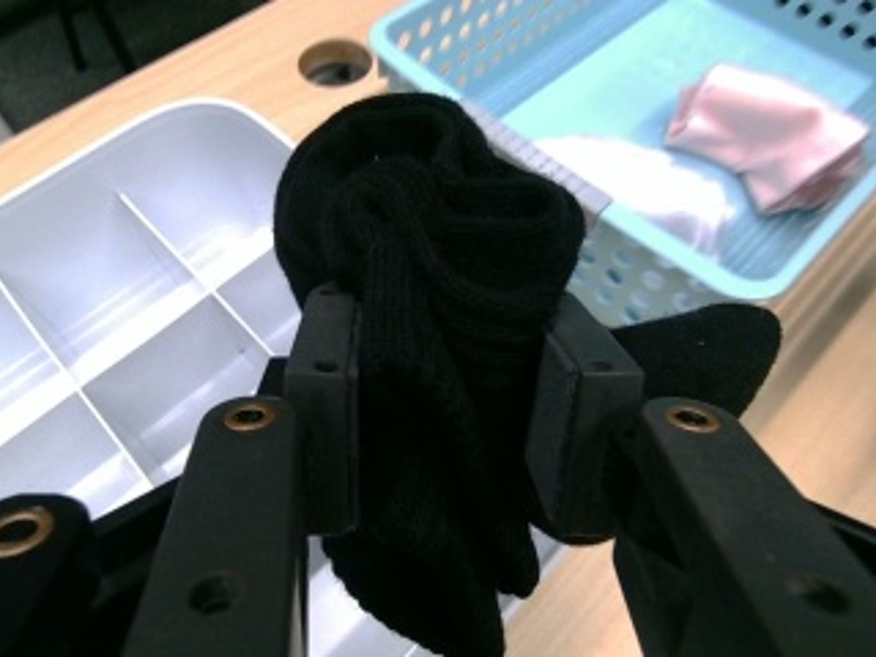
Prompt: Measure longest side of the pink cloth. I need it in centimetres. No need to be exact.
Response: Roughly 9 cm

Prompt: What's the z-distance of the pink cloth from the camera (centimetres)? No need to be exact.
Response: Roughly 30 cm

